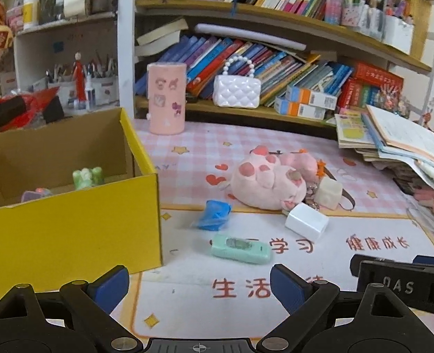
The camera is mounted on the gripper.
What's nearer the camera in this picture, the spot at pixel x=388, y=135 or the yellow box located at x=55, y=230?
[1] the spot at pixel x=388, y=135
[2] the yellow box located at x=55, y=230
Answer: [2]
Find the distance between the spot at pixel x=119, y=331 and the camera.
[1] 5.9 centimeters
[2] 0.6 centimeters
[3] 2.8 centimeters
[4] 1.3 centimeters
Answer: [1]
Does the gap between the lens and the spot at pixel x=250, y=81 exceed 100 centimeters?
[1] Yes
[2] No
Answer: [2]
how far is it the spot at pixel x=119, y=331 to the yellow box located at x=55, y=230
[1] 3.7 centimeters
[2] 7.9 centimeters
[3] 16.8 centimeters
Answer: [3]
